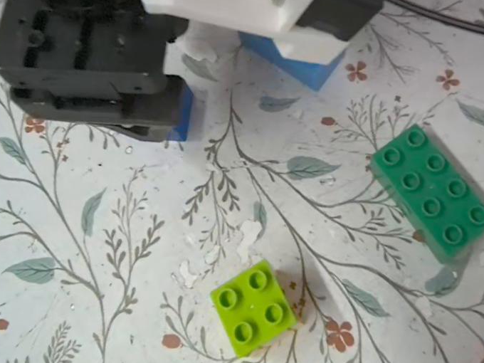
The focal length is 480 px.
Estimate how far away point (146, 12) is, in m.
0.189
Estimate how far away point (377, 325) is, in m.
0.253
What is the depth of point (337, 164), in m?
0.284
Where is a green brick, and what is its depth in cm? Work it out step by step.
Pixel: (438, 199)
Edge pixels: (405, 214), (458, 173)
Apparent span = sqrt((458 - 405)^2 + (214 - 173)^2) = 67 px
Actual span ≈ 3.4 cm
Depth = focal length * actual span / apparent span = 480 * 3.4 / 67 = 24.4 cm
